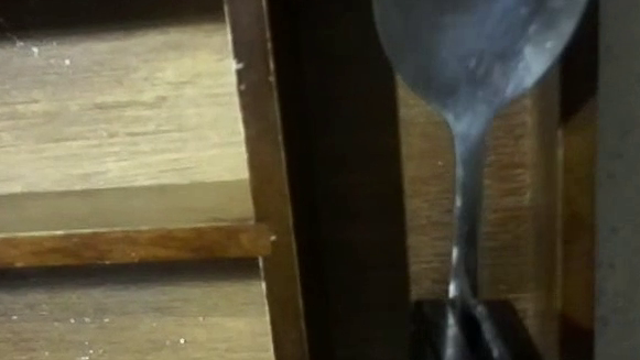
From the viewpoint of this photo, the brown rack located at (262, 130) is 0.18 metres away.
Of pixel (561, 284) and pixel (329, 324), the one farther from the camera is pixel (329, 324).
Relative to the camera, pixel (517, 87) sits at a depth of 0.16 metres.
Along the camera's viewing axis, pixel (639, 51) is 0.22 metres out.
